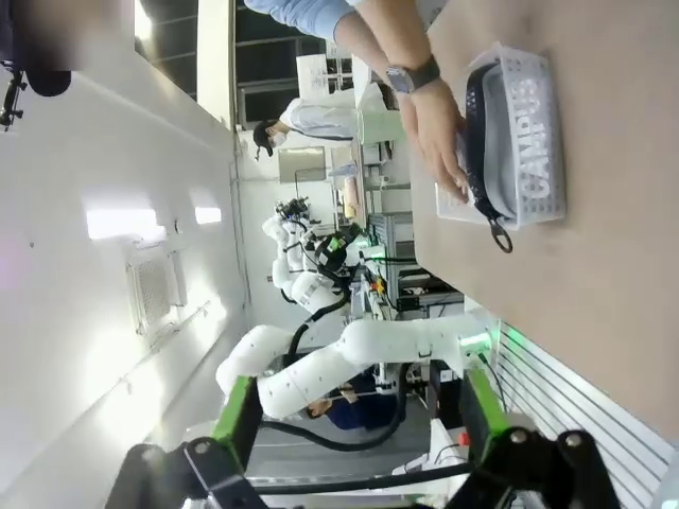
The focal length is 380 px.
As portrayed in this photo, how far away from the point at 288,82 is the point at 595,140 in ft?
20.05

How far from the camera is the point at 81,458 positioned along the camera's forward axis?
1.61m

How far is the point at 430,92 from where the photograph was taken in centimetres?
43.7

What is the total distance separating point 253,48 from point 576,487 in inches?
257.88

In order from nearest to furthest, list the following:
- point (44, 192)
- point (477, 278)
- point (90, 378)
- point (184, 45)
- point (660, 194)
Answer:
point (660, 194) → point (477, 278) → point (44, 192) → point (90, 378) → point (184, 45)

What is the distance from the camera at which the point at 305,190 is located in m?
5.91

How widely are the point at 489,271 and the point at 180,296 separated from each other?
132.24 inches

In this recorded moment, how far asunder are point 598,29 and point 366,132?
0.66 metres

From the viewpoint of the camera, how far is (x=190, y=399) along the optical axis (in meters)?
3.30

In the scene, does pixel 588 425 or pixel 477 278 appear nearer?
pixel 588 425

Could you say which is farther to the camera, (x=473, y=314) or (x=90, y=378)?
(x=90, y=378)

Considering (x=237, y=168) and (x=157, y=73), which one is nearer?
(x=157, y=73)

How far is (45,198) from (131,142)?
3.916ft

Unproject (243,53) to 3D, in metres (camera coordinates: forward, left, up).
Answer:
(5.425, 1.565, 3.371)

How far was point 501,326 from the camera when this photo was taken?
883 mm

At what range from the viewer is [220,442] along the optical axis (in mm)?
108

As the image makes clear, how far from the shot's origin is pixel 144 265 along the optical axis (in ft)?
9.34

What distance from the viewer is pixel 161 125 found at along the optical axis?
3256 mm

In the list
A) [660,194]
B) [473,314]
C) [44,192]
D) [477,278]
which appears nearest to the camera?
[660,194]

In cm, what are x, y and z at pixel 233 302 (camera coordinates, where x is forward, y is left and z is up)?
(510.8, 146.2, -55.6)

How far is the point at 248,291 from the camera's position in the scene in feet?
19.64

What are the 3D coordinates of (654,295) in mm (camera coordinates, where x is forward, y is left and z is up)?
(259, -280, -30)

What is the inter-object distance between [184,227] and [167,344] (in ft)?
4.19
